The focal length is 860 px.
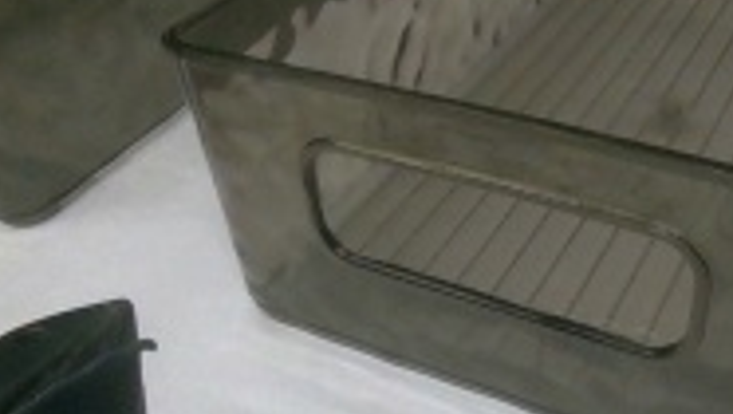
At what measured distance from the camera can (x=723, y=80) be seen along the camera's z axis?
28.7 cm

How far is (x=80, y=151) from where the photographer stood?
28.6cm

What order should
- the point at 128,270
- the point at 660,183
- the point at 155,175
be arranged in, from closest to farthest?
1. the point at 660,183
2. the point at 128,270
3. the point at 155,175

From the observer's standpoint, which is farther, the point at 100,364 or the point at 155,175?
the point at 155,175

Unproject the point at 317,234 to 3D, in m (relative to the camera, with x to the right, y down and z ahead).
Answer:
(-0.010, 0.006, 0.192)

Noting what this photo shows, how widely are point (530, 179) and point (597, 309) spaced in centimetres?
7.4

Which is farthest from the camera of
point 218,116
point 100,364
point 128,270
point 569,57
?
point 569,57

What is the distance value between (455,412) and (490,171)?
0.218 feet

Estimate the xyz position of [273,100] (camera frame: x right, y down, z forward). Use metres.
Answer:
(-0.017, -0.020, 0.174)

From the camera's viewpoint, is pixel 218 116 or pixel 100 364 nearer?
pixel 100 364

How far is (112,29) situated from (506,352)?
0.571 ft

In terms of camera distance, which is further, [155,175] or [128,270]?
[155,175]

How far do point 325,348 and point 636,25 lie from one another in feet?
0.62

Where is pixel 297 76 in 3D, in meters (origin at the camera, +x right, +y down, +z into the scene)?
(-0.012, -0.024, 0.167)

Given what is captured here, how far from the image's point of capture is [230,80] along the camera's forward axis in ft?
0.58

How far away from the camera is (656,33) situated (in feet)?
1.05

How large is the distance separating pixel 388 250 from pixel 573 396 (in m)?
0.08

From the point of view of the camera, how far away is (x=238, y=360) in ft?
0.71

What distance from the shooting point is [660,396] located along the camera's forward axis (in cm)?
16.1

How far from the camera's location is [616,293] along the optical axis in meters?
0.21

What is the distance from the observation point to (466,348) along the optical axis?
186 millimetres

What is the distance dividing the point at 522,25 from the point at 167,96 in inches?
5.25

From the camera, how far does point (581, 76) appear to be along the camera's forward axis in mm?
301
